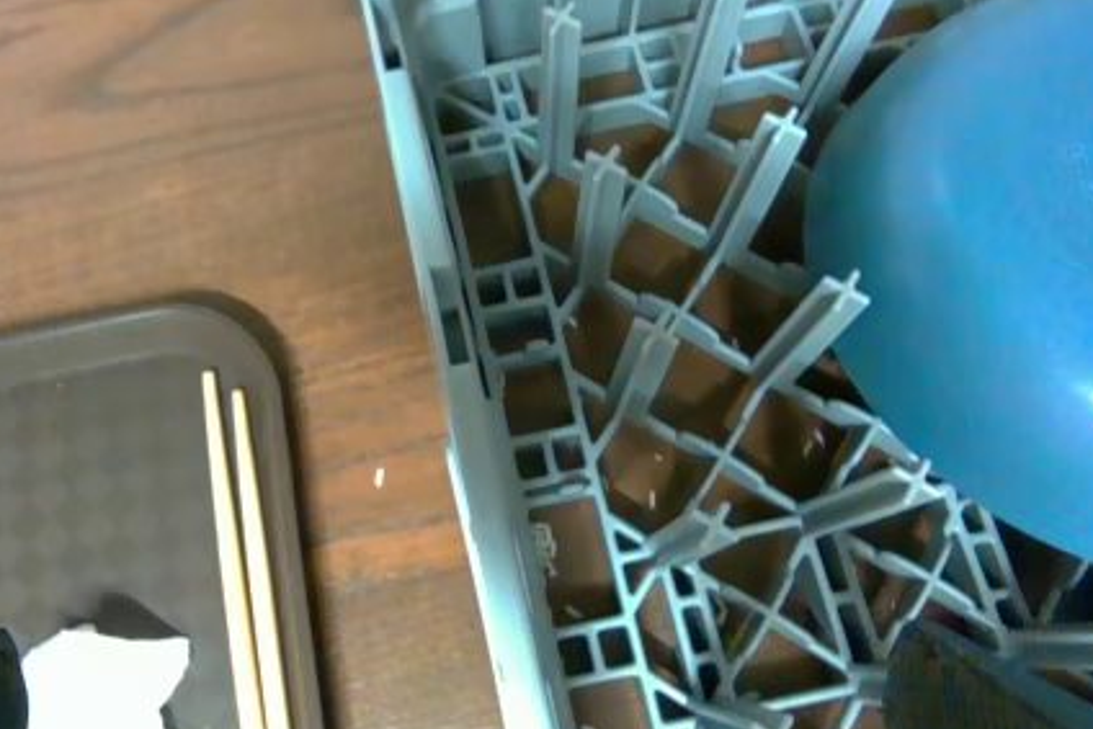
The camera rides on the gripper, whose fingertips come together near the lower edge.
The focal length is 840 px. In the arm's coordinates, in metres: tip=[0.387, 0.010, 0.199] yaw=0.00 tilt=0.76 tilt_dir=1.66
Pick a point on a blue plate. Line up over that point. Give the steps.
Blue plate: at (1050, 191)
Going straight down, the gripper lands at: (499, 687)
Offset right in the image: about 0.146 m
Offset up in the image: about 0.125 m
Image right, in the arm's axes = (cos(yaw), sin(yaw)) = (cos(0.00), sin(0.00)) = (1.000, 0.000)
Image up, in the arm's axes = (-sin(yaw), cos(yaw)) = (0.000, 1.000)
Move = offset right * image right + offset up * image up = 0.146 * (1.000, 0.000) + 0.125 * (0.000, 1.000) = (0.146, 0.125) m
Target = tip + move = (0.387, 0.010) + (0.146, 0.125) = (0.533, 0.135) m
Distance to move = sqrt(0.146^2 + 0.125^2) = 0.192 m
Already lined up (within 0.02 m)? 0.192 >= 0.02, so no
